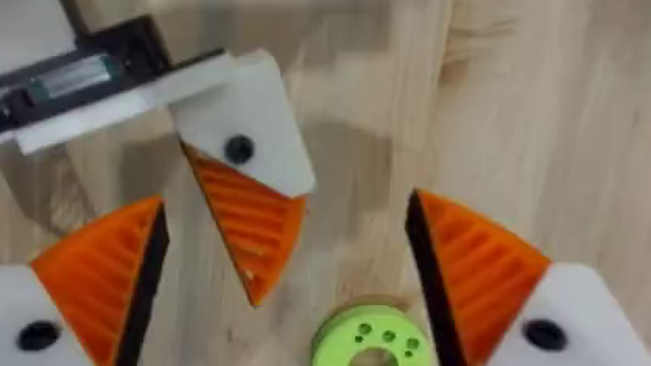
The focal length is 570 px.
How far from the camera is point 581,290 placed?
0.14m

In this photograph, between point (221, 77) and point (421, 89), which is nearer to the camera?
point (221, 77)

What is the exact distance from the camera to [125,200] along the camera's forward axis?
37.3 cm

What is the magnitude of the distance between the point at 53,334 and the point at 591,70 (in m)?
0.39

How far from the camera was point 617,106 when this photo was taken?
0.41 metres

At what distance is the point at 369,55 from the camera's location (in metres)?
0.37

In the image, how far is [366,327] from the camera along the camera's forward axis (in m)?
0.41

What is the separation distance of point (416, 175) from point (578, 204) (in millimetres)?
125

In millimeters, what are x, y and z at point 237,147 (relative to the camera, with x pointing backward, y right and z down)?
(-201, -32, -13)

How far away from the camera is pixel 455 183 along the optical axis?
410 mm

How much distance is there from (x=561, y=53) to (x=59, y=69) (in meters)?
0.33

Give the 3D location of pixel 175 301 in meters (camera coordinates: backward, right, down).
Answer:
(-0.400, -0.108, 0.085)

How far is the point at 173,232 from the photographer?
385 millimetres

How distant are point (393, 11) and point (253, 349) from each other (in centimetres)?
25.7

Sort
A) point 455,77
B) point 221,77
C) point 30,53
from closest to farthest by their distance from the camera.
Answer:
point 30,53 → point 221,77 → point 455,77

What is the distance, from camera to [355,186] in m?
0.40

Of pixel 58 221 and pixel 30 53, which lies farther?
pixel 58 221

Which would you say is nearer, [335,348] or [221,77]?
[221,77]

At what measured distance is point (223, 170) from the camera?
0.694ft

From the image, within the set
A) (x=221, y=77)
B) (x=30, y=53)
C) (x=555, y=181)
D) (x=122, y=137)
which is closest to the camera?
(x=30, y=53)

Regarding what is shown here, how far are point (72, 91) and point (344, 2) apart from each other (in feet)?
0.75

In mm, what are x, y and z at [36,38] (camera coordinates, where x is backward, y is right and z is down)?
(-154, -81, -41)
